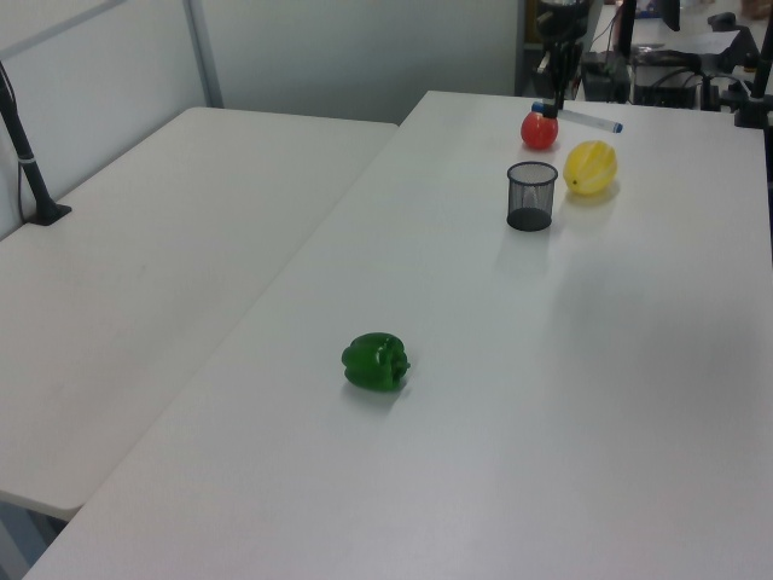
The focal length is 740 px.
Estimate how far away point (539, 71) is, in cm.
105.2
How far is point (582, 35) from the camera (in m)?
1.043
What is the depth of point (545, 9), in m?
1.024
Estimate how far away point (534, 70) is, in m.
1.055
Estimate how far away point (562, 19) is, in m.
1.020
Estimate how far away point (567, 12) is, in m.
1.012
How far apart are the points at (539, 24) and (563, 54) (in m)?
0.057
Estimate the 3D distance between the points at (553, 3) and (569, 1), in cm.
2.6
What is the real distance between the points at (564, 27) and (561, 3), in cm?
3.2
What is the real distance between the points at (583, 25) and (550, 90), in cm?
9.7
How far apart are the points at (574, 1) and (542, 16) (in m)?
0.050
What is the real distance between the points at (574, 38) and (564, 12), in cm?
4.1
